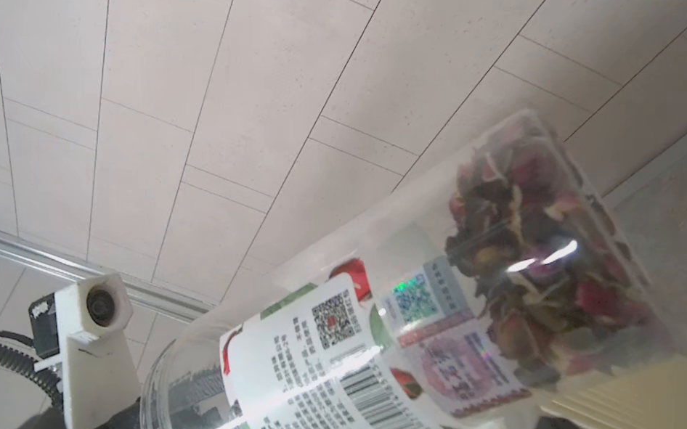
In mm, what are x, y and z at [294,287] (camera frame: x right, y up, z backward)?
(-16, -20, -151)

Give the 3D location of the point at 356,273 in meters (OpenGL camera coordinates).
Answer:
(0.003, -0.014, -0.137)

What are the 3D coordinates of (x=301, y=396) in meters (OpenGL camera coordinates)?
(-0.013, -0.047, -0.144)

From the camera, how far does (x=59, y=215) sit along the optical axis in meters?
0.729

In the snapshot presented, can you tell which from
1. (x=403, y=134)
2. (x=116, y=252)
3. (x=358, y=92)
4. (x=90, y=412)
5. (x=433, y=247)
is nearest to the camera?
(x=433, y=247)

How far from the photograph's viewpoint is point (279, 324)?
0.489ft

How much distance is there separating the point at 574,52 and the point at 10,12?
57.5cm

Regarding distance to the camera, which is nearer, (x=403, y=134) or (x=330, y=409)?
(x=330, y=409)

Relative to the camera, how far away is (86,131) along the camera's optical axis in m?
0.591

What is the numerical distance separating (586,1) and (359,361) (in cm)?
42.6

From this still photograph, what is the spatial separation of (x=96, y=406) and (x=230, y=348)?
0.532 feet

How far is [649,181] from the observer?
0.538 meters

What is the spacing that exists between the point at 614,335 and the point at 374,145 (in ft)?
1.554

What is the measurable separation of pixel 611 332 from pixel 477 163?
0.044 meters

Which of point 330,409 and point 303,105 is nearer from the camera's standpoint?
point 330,409

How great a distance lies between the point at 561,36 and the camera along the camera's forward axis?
1.523 ft

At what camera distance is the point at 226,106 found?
0.546 m

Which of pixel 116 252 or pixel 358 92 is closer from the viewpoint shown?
pixel 358 92

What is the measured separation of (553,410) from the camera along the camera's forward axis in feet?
0.775

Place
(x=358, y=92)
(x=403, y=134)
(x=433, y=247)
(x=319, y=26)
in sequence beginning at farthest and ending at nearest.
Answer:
1. (x=403, y=134)
2. (x=358, y=92)
3. (x=319, y=26)
4. (x=433, y=247)

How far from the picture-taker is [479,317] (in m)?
0.121

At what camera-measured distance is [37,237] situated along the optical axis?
30.75 inches

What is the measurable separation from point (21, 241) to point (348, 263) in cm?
85.3
